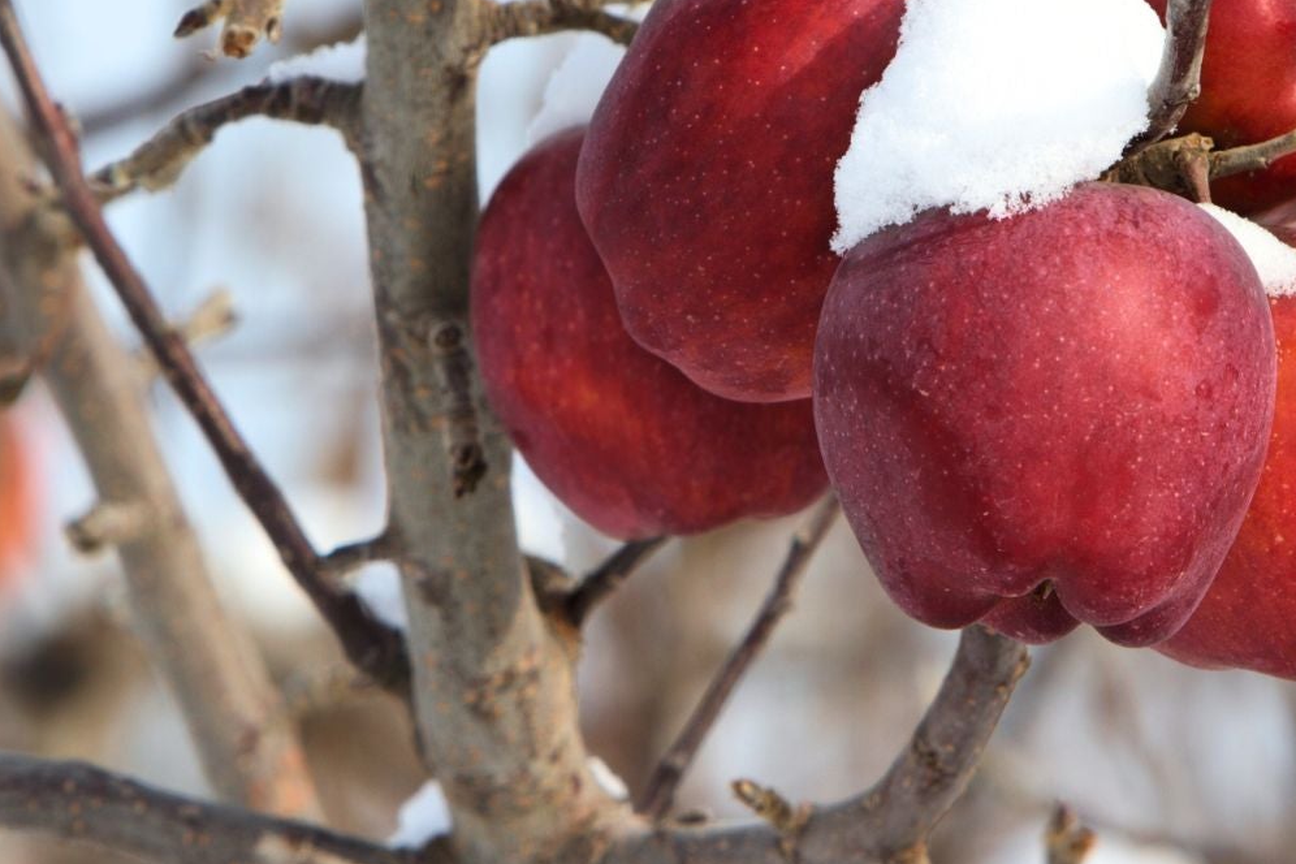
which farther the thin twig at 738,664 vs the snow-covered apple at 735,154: the thin twig
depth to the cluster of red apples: 46.0 centimetres
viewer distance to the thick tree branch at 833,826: 52.5 centimetres
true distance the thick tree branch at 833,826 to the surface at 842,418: 9.1 centimetres
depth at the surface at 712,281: 49.4 centimetres
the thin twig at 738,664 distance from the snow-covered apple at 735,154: 16.1 centimetres
